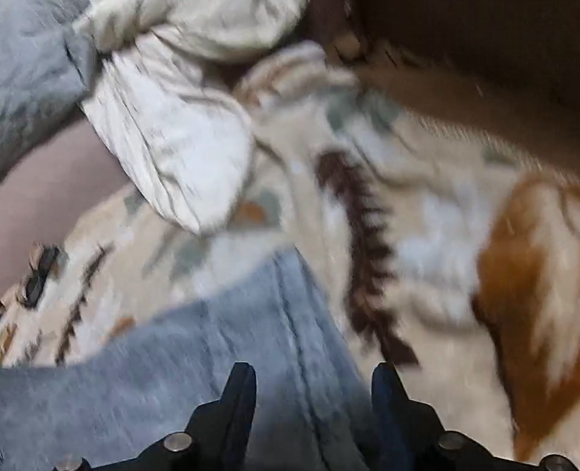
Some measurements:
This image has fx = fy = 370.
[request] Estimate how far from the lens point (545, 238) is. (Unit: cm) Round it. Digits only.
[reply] 13
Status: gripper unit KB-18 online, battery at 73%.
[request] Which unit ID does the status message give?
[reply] KB-18
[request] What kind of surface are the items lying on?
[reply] A patterned blanket or bedding
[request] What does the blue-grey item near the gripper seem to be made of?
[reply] Soft fabric
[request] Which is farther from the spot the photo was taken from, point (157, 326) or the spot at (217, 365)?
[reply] point (157, 326)
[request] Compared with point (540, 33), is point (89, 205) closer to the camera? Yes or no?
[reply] No.
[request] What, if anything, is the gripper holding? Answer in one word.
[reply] Nothing
